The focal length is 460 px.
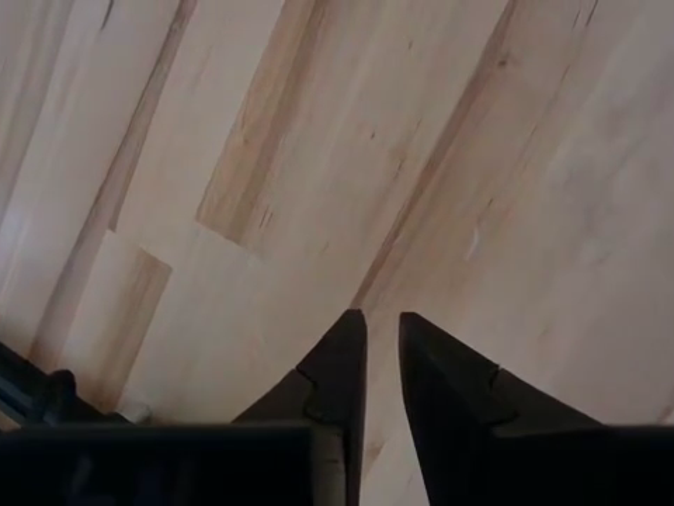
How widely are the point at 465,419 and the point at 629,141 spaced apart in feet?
0.547

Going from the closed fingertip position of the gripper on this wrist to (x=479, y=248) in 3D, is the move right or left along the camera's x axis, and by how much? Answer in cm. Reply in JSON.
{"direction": "right", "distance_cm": 5.2}

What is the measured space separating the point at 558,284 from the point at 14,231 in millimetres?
295

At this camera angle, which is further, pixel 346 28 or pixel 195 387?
pixel 195 387

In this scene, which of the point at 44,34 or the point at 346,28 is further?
the point at 44,34

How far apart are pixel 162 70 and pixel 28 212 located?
0.118m

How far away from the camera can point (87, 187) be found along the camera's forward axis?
25.1cm

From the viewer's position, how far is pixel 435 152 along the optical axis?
7.88 inches

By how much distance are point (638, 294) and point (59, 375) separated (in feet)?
0.904

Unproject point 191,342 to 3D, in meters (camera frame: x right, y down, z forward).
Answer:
(-0.078, 0.048, 0.242)

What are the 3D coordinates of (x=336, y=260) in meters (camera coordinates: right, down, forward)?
(0.000, 0.004, 0.217)

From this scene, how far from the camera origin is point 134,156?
0.790 ft

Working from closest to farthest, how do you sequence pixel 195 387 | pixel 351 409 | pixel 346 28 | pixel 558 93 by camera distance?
1. pixel 351 409
2. pixel 558 93
3. pixel 346 28
4. pixel 195 387

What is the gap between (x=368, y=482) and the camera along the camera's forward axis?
0.730 ft

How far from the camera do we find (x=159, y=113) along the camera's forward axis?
23.4 cm

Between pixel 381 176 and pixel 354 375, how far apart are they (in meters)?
0.146

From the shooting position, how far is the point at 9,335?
10.85 inches

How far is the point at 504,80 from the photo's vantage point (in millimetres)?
190

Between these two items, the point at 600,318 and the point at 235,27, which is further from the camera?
the point at 235,27

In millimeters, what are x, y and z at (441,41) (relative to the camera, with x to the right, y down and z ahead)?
(45, -91, 195)

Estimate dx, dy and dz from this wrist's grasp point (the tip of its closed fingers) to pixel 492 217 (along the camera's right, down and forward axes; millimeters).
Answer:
(57, -36, 87)

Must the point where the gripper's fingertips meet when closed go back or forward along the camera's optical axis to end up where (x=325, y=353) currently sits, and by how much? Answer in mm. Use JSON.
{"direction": "back", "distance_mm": 28}

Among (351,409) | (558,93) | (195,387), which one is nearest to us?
(351,409)

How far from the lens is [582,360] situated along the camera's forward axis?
0.630 feet

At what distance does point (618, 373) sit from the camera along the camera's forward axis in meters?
0.189

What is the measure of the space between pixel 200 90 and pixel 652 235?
8.43 inches

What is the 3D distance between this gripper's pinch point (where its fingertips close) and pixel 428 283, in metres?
0.102
